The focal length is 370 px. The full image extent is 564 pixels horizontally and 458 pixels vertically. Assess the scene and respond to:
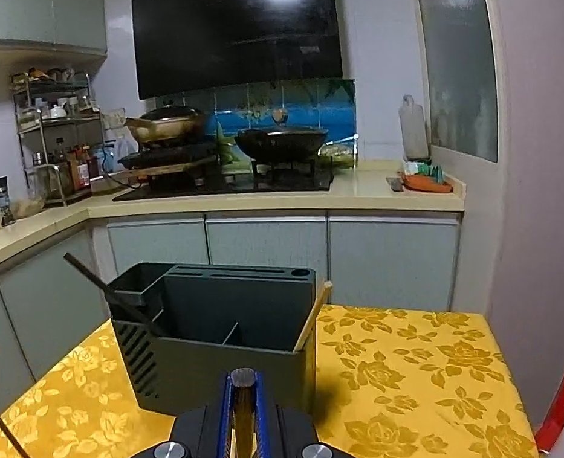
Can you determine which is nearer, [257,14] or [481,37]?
[481,37]

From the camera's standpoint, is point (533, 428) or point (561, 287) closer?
point (561, 287)

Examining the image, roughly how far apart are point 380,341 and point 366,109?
117.5 centimetres

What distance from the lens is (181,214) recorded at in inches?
44.10

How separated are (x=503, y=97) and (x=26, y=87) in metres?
1.554

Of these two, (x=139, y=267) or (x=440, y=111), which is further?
(x=440, y=111)

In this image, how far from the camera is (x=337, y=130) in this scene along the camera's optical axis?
1514 millimetres

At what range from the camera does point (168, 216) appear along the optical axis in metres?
1.128

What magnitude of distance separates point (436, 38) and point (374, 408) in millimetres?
1253

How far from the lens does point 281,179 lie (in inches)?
50.69

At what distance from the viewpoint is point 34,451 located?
30.2cm

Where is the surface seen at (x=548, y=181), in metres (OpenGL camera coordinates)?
(0.573, 0.128, -0.648)

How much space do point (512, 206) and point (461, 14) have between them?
55.1cm

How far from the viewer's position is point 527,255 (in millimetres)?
699

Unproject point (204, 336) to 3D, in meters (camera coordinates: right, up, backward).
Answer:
(-0.083, -0.116, -0.385)

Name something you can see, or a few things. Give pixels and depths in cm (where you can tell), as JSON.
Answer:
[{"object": "yellow floral tablecloth", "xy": [416, 379], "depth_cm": 42.8}, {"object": "dark chopstick", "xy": [241, 439]}, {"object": "dark green utensil holder", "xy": [223, 361], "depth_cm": 33.5}]

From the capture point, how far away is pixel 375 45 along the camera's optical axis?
1.383 meters

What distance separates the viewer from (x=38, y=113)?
3.912ft
